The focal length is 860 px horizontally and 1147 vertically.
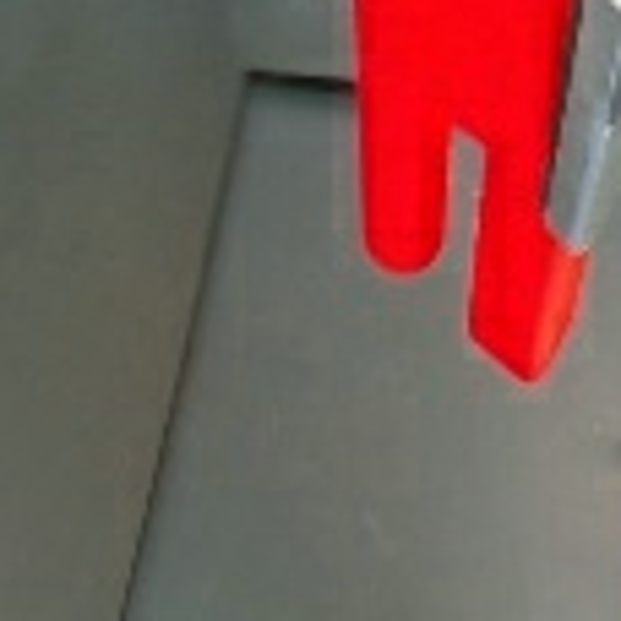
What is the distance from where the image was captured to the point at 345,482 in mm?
357

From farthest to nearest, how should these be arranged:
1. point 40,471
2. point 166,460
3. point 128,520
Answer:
point 166,460
point 128,520
point 40,471

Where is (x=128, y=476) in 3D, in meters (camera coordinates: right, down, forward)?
(-0.071, 0.048, 0.349)

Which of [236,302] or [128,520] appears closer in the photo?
[128,520]

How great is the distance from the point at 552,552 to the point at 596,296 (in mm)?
96

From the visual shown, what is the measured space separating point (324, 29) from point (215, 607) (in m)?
0.220

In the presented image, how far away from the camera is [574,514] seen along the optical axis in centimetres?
34.2

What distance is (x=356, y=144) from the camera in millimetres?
431

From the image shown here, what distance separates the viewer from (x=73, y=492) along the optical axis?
1.084ft

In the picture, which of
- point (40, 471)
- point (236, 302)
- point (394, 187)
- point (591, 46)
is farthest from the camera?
point (236, 302)

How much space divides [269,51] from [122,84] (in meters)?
0.089

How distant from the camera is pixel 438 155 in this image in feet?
0.555

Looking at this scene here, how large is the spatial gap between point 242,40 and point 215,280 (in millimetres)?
104

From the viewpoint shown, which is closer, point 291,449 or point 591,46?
point 591,46

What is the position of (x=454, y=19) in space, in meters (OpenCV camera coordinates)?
(0.024, -0.036, 0.137)

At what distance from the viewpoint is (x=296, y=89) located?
17.73 inches

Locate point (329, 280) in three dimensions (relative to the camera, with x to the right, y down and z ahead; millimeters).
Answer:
(10, -11, 399)

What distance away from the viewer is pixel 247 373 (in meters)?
0.382

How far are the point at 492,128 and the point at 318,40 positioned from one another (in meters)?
0.303

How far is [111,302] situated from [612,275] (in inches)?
8.80

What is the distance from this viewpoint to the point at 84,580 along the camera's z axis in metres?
0.328

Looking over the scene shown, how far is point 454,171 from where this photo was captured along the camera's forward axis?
1.378 feet

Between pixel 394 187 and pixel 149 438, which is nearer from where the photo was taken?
pixel 394 187
